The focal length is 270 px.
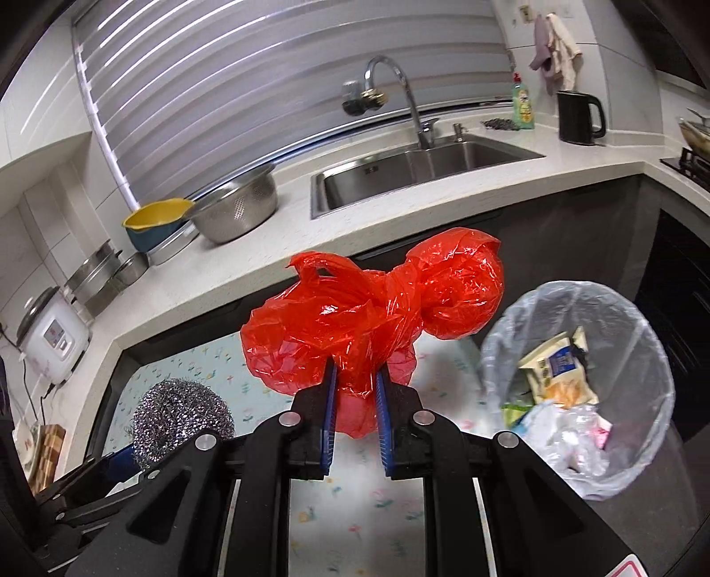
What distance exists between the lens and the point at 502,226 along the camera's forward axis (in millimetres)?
471

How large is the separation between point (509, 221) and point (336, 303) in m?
0.48

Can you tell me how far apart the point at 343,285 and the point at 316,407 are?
0.201ft

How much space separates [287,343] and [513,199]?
48.4 cm

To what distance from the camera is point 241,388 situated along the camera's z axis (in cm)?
34.2

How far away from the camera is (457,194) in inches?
16.83

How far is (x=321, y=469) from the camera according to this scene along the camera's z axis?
6.3 centimetres

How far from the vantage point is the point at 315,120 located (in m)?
0.81

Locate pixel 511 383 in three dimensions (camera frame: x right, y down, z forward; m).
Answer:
(0.233, 0.127, 0.354)

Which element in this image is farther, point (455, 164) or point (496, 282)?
point (455, 164)

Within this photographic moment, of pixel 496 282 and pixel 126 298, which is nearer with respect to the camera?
pixel 496 282

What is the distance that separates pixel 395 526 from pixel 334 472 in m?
0.08

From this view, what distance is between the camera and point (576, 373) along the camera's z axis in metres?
0.30

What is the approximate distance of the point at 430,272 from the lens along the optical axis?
5.38 inches

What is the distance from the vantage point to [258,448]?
0.203 ft

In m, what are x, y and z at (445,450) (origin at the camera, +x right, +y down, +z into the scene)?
(0.023, 0.039, 0.061)

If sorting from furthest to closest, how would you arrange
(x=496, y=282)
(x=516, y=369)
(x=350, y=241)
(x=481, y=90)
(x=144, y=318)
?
(x=481, y=90), (x=144, y=318), (x=350, y=241), (x=516, y=369), (x=496, y=282)

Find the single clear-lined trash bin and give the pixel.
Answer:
(502, 337)
